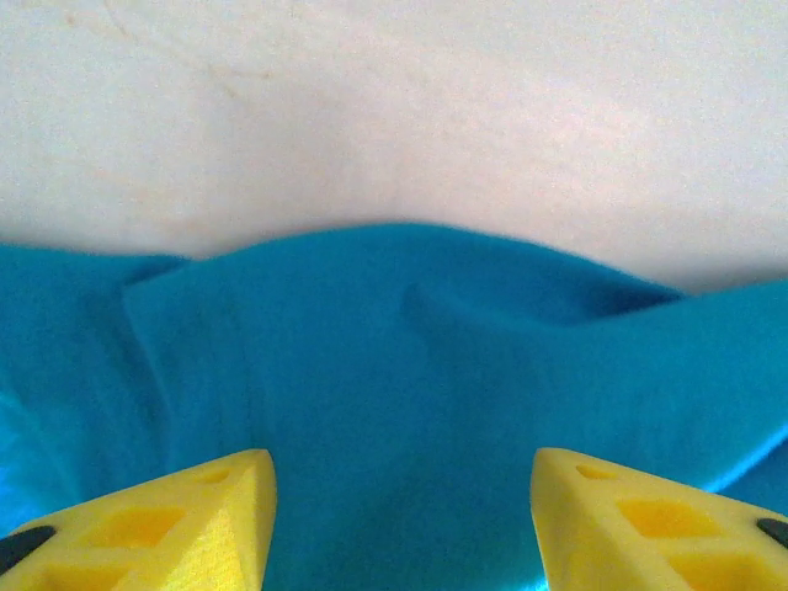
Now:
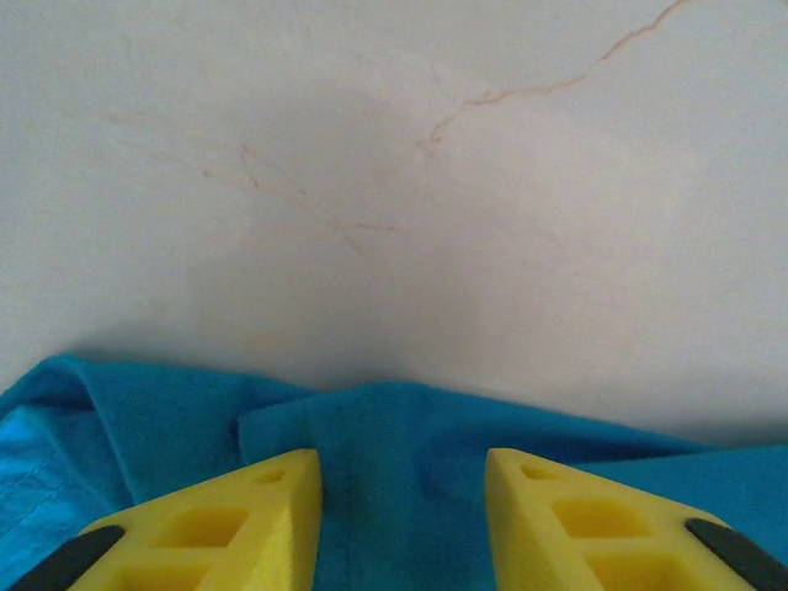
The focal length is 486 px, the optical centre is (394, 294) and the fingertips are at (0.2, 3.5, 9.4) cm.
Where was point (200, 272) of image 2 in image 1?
[74, 127]
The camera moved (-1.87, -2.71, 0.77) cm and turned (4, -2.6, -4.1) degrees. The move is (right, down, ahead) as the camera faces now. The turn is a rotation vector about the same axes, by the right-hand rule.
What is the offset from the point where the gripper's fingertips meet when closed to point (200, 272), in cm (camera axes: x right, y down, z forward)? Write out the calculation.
Same point in image 1: (74, 127)
Lens distortion: small
With the camera's turn undone = (74, 127) rotated by (-4, 2.6, 4.1) degrees = (122, 148)
Parallax in y = 148 − 272 = -124 px
Pixels from centre = 148 − 294 = -146 px
Depth = (focal length × move down − pixels from centre × move ahead) / parallax = (486 × (-2.71) − (-146) × 0.77) / (-124) = (-1317.06 − (-112.42)) / (-124) = -1204.64 / (-124) = 9.7 cm
Right of the camera = (x − centre x) × depth / focal length = (200 − 394) × 9.7 / 486 = -3.9 cm
Down from the camera = (y − centre y) × depth / focal length = (272 − 294) × 9.7 / 486 = -0.4 cm
From the fingertips = (right, down, depth) − fingertips = (-3.9, -0.4, 9.7) − (0.2, 3.5, 9.4) = (-4.1, -3.9, 0.3) cm
Is that point where the fingertips would close? no
